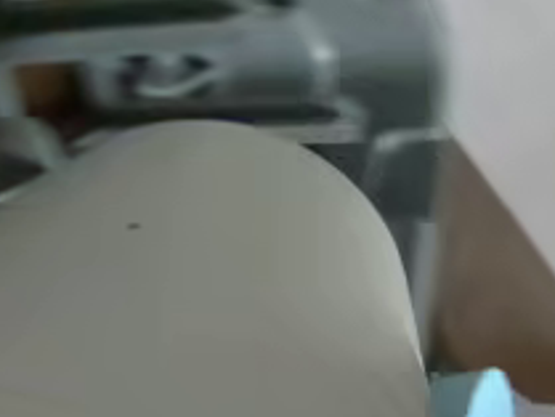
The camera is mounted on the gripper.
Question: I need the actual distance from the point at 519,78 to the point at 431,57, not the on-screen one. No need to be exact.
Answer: 254 mm

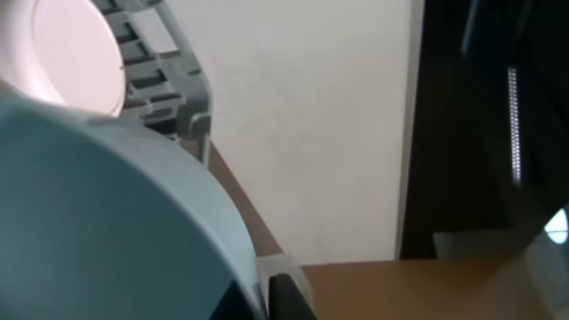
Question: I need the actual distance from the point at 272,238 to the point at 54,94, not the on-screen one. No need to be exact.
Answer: 943 mm

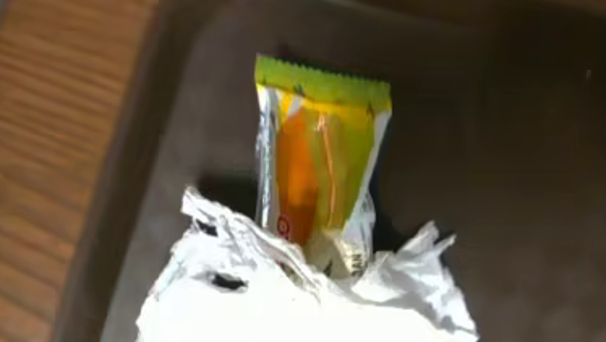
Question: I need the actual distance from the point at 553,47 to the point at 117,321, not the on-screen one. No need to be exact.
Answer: 195 mm

